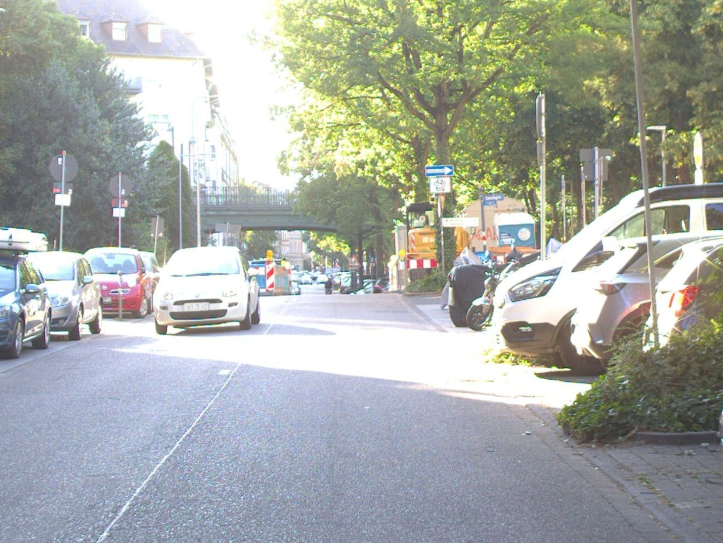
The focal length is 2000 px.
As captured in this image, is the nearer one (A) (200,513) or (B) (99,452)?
(A) (200,513)

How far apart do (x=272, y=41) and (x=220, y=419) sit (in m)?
37.9

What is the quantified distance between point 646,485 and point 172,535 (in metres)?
3.40

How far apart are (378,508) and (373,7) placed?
141 feet

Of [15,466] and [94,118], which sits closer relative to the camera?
[15,466]

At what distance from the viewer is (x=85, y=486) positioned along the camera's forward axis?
1277 centimetres

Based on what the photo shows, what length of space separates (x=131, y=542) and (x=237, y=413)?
7.65 m

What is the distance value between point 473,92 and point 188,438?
4434cm

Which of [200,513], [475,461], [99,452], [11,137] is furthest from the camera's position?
[11,137]

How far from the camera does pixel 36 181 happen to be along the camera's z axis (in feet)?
237

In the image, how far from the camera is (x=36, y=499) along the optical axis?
12120mm

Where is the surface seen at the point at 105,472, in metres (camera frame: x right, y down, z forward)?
(-1.76, 1.36, 13.69)

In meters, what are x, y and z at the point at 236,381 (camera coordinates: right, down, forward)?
(-1.37, 1.20, 22.05)

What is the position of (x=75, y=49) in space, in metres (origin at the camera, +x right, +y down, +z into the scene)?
(-10.39, -7.99, 72.57)

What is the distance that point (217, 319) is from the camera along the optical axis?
34.8 metres

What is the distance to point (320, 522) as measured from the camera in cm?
1103

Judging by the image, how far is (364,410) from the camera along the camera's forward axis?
18.3m

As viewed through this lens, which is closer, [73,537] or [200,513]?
[73,537]

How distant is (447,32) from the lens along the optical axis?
51.7 metres

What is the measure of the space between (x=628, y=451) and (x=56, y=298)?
16984 mm

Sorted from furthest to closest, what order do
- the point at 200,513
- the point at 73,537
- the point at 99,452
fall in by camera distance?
the point at 99,452 > the point at 200,513 > the point at 73,537

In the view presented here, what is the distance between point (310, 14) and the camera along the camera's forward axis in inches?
2056

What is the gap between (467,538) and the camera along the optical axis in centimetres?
1053
